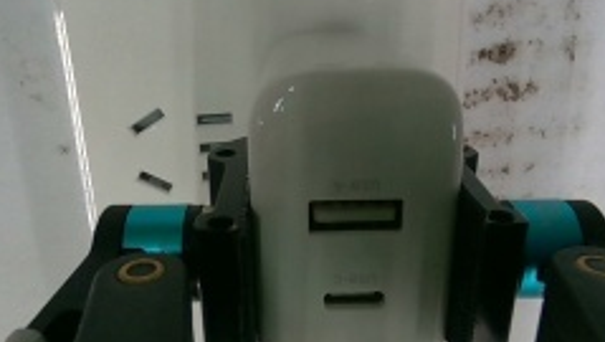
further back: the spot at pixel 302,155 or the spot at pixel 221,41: the spot at pixel 221,41
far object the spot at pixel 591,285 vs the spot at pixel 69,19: the spot at pixel 69,19
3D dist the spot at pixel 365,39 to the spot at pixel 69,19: 6 centimetres
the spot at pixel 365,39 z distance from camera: 12 centimetres
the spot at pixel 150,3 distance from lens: 11 centimetres
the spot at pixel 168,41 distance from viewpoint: 11 centimetres
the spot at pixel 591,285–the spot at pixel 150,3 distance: 9 centimetres
